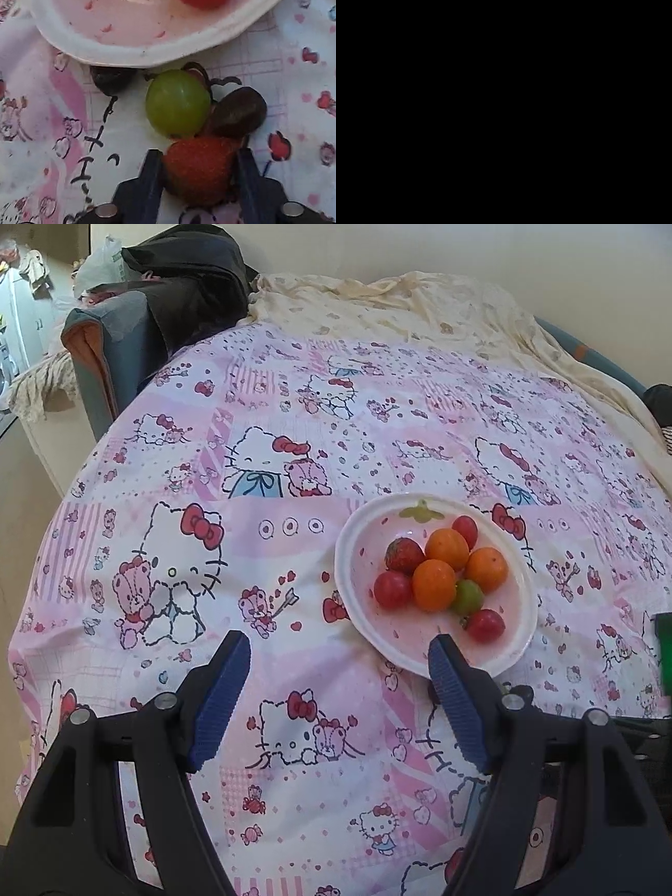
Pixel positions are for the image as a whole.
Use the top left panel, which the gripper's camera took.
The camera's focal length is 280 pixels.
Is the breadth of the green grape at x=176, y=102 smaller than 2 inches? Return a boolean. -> true
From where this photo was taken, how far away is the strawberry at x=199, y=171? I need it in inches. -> It's 4.4 inches away.
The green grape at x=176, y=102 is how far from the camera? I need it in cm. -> 12.7 centimetres, roughly.
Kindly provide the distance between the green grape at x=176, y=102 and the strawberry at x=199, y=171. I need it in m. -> roughly 0.033 metres
